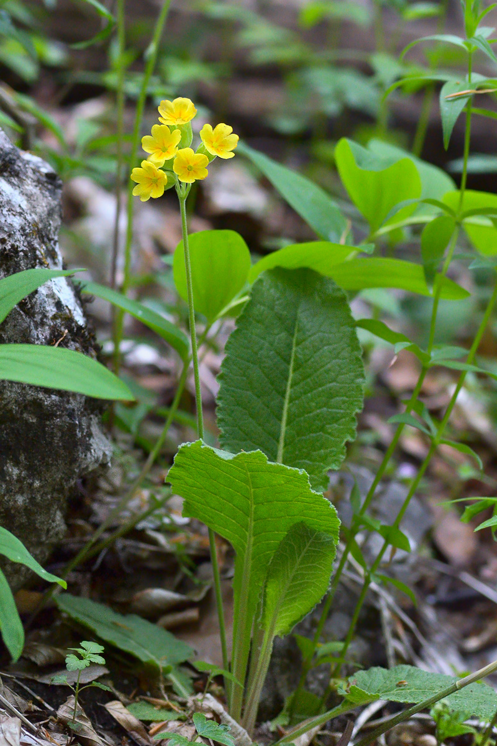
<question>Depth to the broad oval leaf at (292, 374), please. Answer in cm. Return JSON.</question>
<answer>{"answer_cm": 41.1}</answer>
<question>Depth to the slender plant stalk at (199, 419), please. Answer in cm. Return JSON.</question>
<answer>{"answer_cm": 36.2}</answer>
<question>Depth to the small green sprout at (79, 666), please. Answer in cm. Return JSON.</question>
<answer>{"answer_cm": 33.5}</answer>
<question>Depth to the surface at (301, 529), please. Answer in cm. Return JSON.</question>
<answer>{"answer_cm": 36.4}</answer>
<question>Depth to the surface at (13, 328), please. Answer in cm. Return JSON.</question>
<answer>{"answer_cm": 36.0}</answer>
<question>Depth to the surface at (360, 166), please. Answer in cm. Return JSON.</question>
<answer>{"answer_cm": 42.8}</answer>
